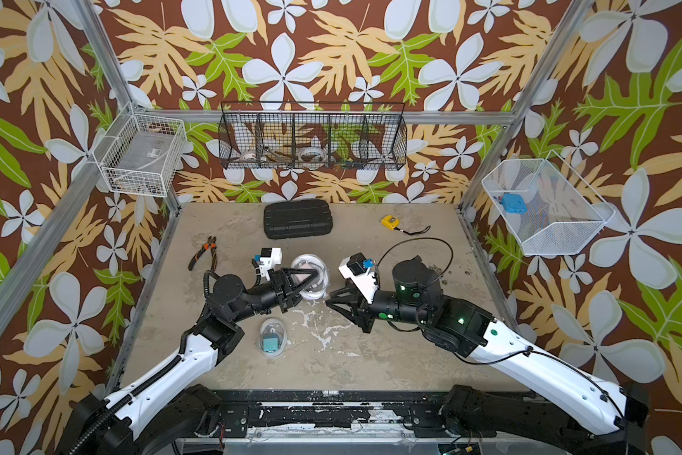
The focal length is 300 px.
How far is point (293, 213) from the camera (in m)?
1.132
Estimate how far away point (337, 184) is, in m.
1.195
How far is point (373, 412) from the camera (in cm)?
77.6
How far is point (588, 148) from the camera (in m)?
0.719
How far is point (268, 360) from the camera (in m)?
0.853
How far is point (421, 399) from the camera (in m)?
0.806
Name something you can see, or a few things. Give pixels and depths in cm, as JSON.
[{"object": "teal charger", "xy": [270, 345], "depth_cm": 85.2}, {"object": "black hard case", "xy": [283, 219], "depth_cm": 111.7}, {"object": "blue object in basket", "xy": [515, 203], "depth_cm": 87.2}, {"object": "orange black pliers", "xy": [211, 244], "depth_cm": 109.6}, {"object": "white mesh basket", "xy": [564, 215], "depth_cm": 78.3}, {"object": "yellow tape measure", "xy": [390, 222], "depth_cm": 116.0}]
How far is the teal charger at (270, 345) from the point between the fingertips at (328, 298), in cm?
30.2
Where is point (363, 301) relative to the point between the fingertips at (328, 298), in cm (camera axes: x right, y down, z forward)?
5.9, -1.2, -8.8
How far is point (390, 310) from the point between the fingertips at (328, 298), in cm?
14.3
